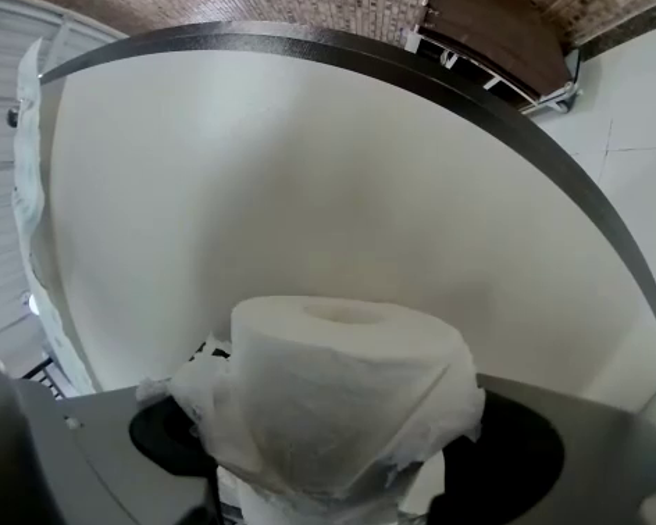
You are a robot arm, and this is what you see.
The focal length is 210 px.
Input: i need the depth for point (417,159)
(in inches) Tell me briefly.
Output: Close to 4.0 inches.
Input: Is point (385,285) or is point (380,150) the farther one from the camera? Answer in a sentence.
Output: Point (385,285) is further.
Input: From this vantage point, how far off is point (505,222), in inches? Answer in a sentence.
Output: It's about 4.1 inches away.
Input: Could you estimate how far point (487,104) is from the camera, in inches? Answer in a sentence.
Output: The depth is 3.4 inches.
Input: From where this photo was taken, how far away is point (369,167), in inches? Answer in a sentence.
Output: Point (369,167) sits about 4.2 inches away.
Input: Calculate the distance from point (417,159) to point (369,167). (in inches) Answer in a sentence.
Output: The distance is about 1.1 inches.
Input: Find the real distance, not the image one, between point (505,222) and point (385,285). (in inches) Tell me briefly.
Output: Estimated: 3.3 inches.
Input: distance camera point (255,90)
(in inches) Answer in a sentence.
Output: I'd estimate 4.0 inches.
